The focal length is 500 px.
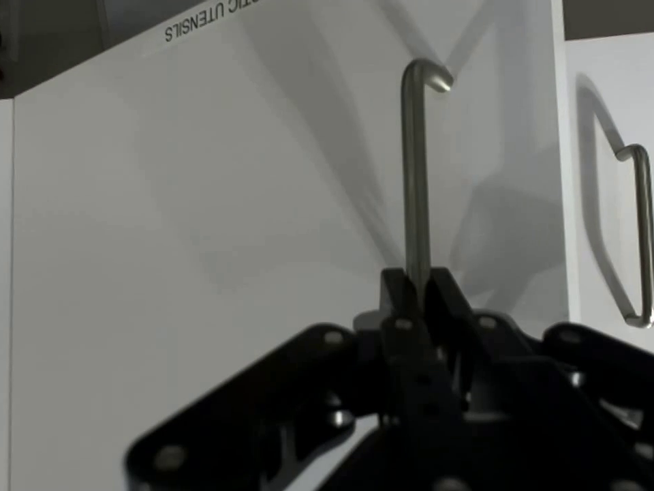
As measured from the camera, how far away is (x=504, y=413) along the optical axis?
99mm

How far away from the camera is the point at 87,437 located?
343 millimetres

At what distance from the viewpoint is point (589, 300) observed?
316 millimetres

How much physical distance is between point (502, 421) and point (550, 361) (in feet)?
0.059

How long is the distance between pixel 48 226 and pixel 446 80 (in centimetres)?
30.6

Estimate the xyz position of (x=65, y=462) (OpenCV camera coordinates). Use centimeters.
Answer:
(-18.5, 15.4, 35.3)

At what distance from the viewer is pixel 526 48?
7.46 inches

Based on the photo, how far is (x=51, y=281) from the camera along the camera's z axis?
36.1 cm

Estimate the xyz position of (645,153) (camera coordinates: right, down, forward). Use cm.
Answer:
(18.4, -5.3, 29.0)

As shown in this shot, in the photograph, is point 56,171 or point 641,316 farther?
point 56,171

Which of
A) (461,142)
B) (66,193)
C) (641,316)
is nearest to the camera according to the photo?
(461,142)

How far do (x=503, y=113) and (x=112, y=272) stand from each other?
26.0cm

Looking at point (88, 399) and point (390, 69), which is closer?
point (390, 69)

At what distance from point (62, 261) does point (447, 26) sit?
30.1cm

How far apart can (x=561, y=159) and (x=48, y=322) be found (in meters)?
0.350

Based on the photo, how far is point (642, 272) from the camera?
0.294 metres

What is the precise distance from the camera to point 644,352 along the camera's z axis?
4.48 inches

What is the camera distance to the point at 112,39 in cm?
72.5

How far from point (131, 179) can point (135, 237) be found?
3.8cm

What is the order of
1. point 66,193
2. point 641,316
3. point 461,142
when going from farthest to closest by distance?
1. point 66,193
2. point 641,316
3. point 461,142

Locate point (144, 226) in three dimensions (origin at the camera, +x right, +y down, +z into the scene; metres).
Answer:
(-0.115, -0.012, 0.315)

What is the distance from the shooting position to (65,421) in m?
0.353
